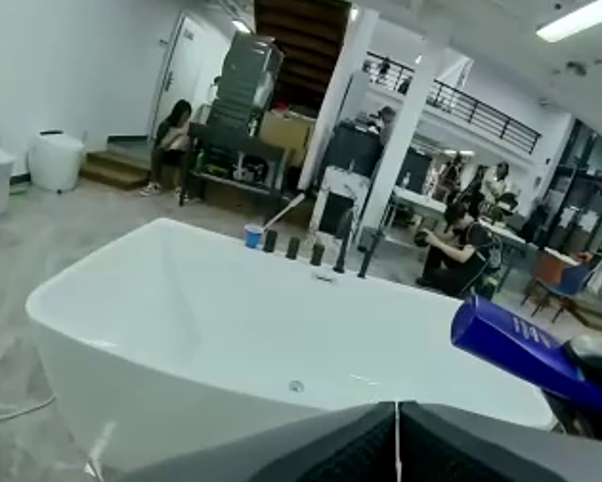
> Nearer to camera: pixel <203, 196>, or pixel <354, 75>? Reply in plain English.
Pixel <203, 196> is closer.
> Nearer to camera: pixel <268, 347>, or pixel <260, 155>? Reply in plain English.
Pixel <268, 347> is closer.
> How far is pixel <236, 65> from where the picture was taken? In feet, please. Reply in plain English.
That's 10.5 ft.
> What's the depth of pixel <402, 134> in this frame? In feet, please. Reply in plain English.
Roughly 9.5 ft.
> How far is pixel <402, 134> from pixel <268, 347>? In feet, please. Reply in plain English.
I'd say 8.7 ft.
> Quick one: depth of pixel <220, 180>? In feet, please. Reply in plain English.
Estimated at 10.2 ft.
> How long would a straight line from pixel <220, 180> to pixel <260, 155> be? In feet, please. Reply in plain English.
About 1.7 ft apart.
